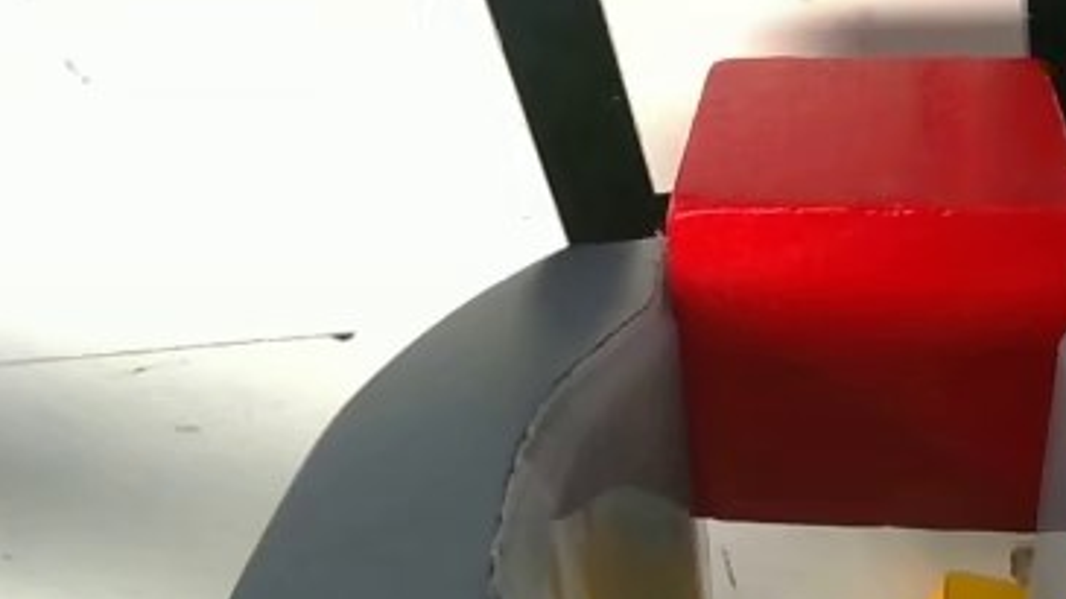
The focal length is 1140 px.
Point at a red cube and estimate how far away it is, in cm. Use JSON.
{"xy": [880, 217], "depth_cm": 10.5}
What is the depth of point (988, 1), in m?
0.16
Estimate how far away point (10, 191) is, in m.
0.22
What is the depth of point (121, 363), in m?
0.24
